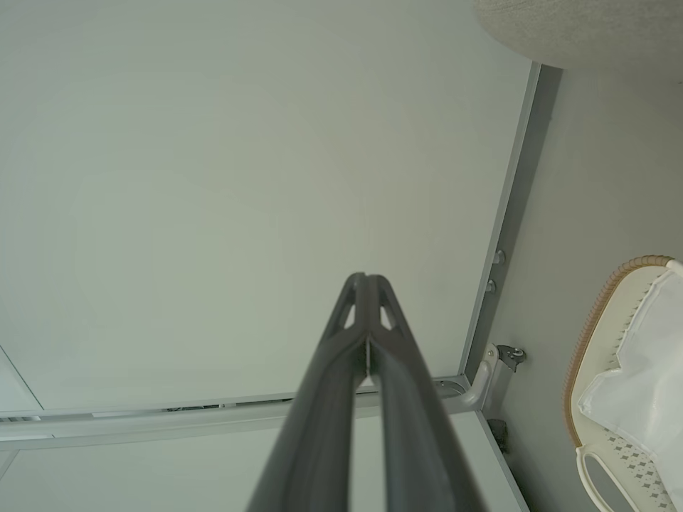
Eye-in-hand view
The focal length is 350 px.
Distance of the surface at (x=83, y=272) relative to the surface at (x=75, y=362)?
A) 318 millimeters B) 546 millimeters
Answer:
A
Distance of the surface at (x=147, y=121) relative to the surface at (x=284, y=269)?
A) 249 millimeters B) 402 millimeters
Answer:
B
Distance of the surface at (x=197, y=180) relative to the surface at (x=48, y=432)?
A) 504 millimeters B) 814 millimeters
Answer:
B
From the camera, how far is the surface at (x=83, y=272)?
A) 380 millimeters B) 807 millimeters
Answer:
B
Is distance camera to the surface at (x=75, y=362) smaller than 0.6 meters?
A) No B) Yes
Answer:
A
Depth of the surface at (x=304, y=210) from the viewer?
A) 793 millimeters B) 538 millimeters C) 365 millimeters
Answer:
A
